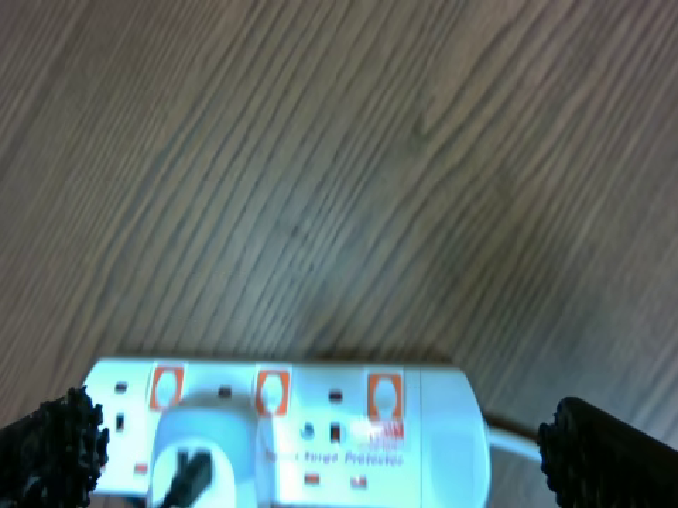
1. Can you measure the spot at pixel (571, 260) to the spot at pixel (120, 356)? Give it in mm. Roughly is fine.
245
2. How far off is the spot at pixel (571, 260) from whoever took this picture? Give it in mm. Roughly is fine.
230
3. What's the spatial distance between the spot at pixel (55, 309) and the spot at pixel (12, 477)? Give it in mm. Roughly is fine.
221
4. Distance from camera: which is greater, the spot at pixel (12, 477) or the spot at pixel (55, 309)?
spot at pixel (55, 309)
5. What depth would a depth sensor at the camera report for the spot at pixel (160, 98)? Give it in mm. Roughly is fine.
254
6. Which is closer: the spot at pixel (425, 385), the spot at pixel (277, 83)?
spot at pixel (425, 385)
